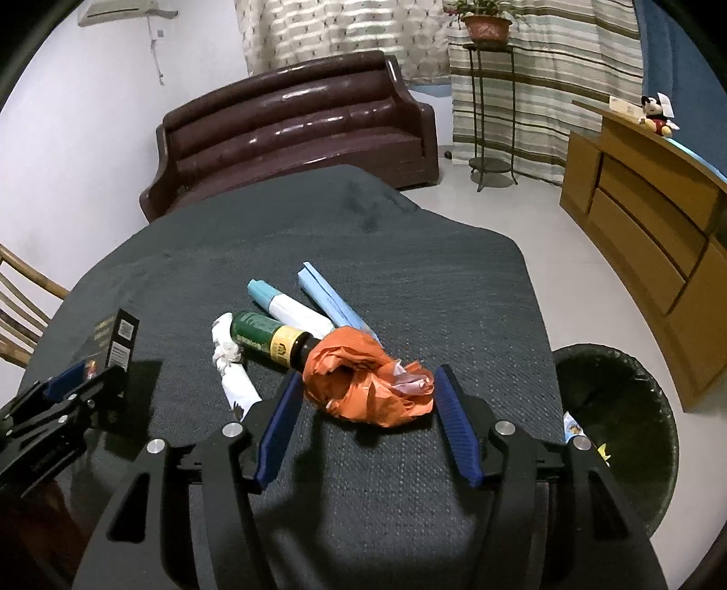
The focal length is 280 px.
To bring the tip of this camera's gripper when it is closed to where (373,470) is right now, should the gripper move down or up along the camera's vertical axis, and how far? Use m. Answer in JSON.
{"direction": "down", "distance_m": 0.037}

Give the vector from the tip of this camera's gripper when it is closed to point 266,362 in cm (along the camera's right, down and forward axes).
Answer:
(-6.4, -0.1, 3.0)

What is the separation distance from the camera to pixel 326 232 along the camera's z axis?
0.252m

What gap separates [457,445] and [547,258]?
1195 mm

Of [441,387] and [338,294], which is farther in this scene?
[338,294]

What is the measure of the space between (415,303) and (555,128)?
6.059ft

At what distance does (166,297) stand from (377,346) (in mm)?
234

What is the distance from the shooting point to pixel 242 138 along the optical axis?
1.487 metres

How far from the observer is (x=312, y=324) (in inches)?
6.16

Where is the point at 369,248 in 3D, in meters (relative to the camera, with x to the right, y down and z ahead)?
(0.001, -0.045, 0.218)

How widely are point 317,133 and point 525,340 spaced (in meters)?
1.849

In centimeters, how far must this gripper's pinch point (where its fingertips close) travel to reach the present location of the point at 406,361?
2.6

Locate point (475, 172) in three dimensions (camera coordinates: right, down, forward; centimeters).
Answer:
(67.7, -84.4, 152.9)

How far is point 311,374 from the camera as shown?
112 millimetres

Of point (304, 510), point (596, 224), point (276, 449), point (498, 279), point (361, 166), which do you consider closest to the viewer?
point (276, 449)

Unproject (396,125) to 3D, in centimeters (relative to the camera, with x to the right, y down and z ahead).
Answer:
(18.6, -119.3, 156.6)

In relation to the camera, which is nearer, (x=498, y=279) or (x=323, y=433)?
(x=323, y=433)

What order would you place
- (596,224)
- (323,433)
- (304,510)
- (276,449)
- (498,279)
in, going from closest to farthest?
(276,449) < (304,510) < (323,433) < (498,279) < (596,224)

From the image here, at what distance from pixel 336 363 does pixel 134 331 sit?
0.154 meters

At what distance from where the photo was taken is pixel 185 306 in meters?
0.210

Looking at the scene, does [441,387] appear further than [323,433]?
No

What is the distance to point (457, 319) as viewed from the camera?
15.7 cm

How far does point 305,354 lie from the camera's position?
139mm

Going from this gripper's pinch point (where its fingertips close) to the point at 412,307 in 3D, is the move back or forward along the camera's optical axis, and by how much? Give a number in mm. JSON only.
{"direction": "forward", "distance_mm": 40}

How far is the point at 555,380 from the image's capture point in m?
0.115

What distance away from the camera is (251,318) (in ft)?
0.516

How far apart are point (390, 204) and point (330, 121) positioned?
1.594m
